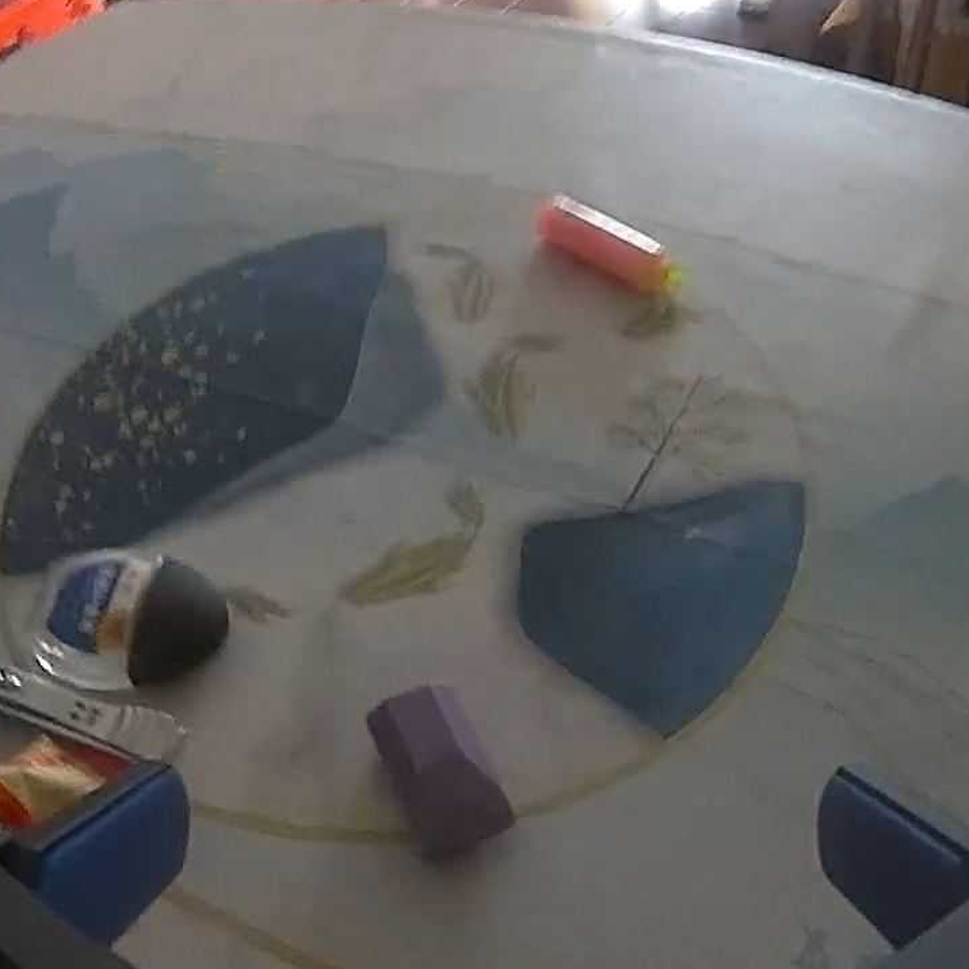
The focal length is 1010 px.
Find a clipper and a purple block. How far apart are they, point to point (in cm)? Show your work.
Clipper: pixel (64, 706), depth ≈ 22.8 cm
Purple block: pixel (443, 767), depth ≈ 20.8 cm
Difference across the image ≈ 9.5 cm
Depth difference = 22.8 - 20.8 = 2.0 cm
Total distance = √(difference across the image² + depth difference²) = √(9.5² + 2.0²) = 9.7 cm
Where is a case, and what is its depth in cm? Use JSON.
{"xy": [132, 621], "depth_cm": 23.4}
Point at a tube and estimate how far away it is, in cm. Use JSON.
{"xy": [606, 248], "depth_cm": 33.3}
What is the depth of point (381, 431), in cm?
29.4
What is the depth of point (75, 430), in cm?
30.0
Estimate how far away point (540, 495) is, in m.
0.28
